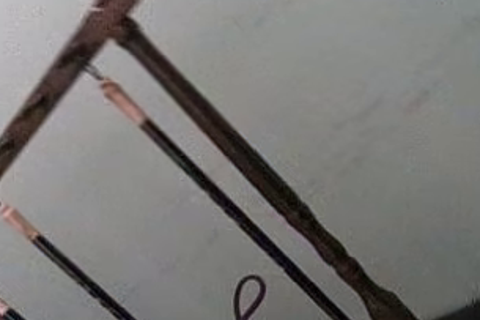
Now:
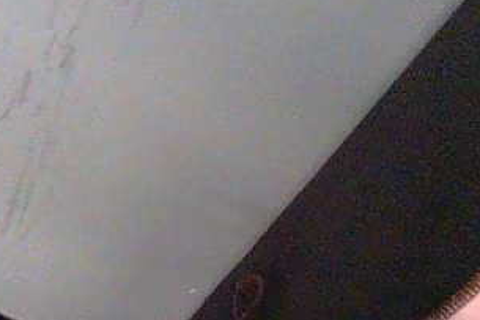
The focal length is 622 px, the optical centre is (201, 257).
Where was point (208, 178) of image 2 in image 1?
[467, 233]
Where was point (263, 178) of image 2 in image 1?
out of view
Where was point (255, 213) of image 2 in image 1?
out of view
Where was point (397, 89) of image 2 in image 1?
out of view
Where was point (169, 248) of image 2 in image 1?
[398, 278]
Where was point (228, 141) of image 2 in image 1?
out of view
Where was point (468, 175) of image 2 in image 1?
out of view
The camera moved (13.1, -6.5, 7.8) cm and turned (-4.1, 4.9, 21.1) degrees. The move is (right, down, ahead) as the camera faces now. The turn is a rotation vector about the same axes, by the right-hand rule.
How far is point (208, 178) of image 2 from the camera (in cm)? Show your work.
Match in image 1: (467, 233)
Lens distortion: small
Corrected for the turn = (467, 233) rotated by (4.1, -4.9, -21.1) degrees = (376, 108)
Parallax in x = 376 - 208 = 168 px
Pixels from centre = 376 - 201 = 175 px
Depth = (focal length · move right - pixels from centre · move ahead) / parallax = (622 · 13.1 - 175 · 7.8) / 168 = (8148.2 - 1365) / 168 = 6783.2 / 168 = 40.4 cm
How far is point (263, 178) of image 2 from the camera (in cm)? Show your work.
Match in image 1: out of view, so can't triangulate
Depth ≈ 40.1 cm
